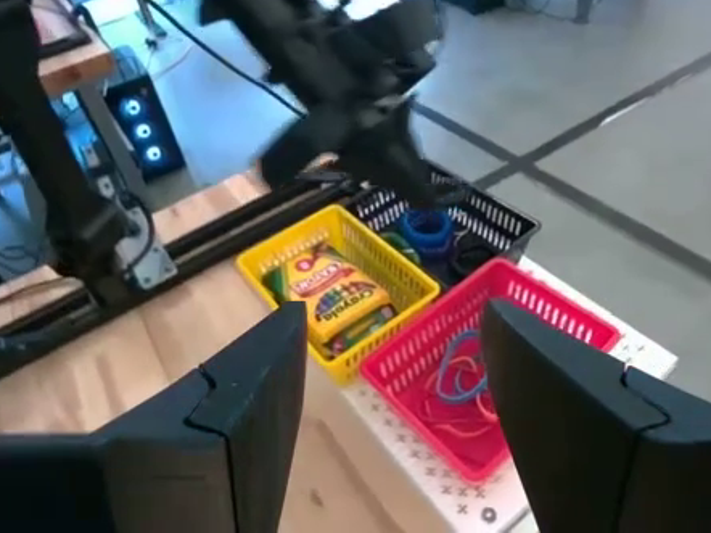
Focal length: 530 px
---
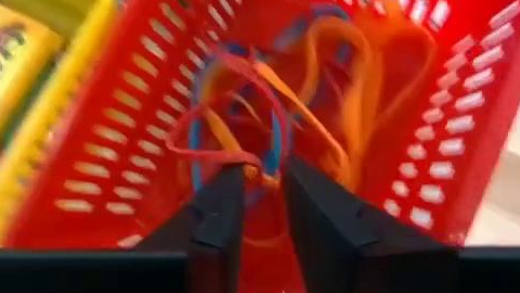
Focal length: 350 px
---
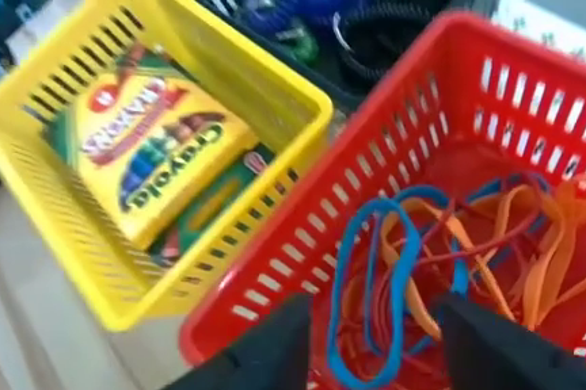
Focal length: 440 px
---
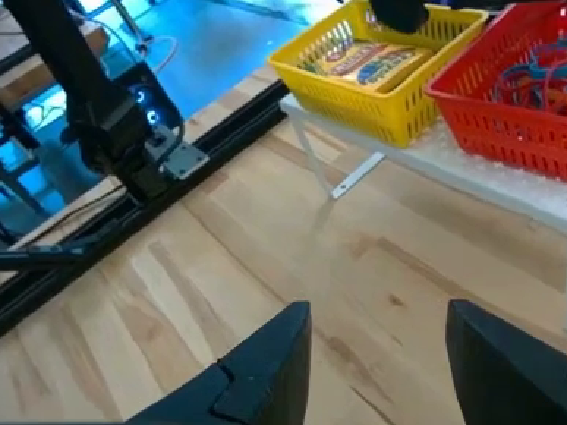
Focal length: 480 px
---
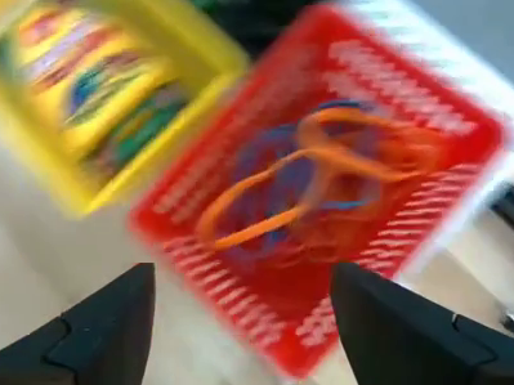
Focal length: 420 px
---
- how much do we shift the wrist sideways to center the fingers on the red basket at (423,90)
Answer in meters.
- In the left-right direction, the red basket at (423,90) is displaced from the claw by 0.092 m right.
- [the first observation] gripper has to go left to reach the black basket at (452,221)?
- No
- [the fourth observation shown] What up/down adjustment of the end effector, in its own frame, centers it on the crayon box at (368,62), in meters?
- The up/down offset of the crayon box at (368,62) from the tool axis, in the gripper's frame, is 0.060 m up.
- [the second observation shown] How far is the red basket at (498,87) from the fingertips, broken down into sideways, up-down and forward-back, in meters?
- To land the fingertips on the red basket at (498,87), translate the gripper 0.053 m right, 0.033 m up and 0.014 m back.
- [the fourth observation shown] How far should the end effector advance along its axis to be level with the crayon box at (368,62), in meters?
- The gripper's remaining advance to be level with the crayon box at (368,62) is 0.316 m.
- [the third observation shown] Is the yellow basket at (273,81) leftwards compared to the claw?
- Yes
